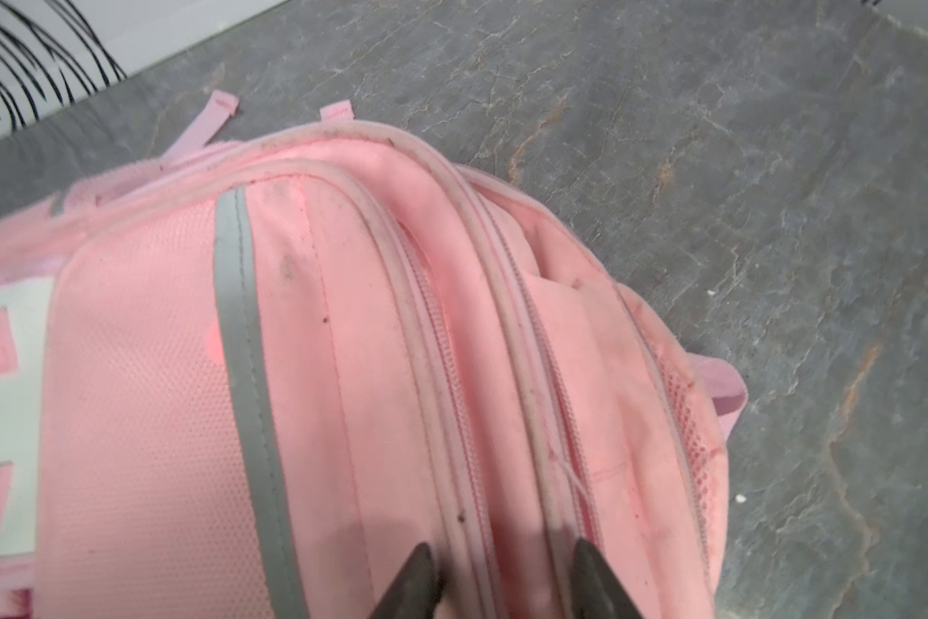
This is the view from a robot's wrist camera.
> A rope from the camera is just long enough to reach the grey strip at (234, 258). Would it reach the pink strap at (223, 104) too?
no
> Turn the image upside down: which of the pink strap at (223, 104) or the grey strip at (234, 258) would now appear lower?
the pink strap
